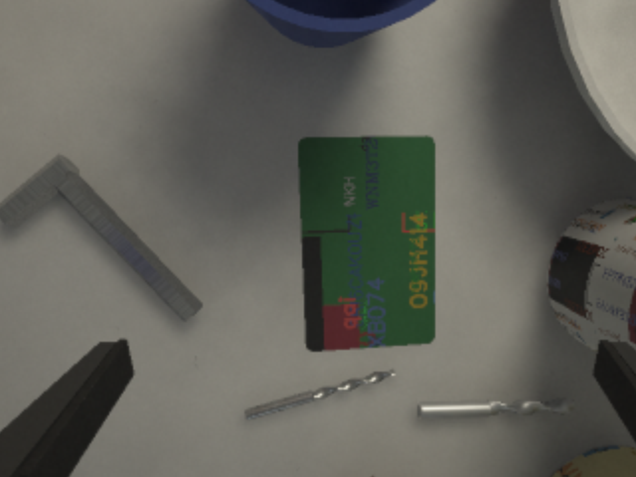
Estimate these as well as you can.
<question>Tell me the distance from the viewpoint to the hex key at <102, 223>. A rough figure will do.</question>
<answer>Roughly 20 centimetres.</answer>
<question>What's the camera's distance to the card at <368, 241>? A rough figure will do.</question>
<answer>Estimated at 21 centimetres.</answer>
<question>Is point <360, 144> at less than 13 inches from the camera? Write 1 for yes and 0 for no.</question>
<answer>1</answer>
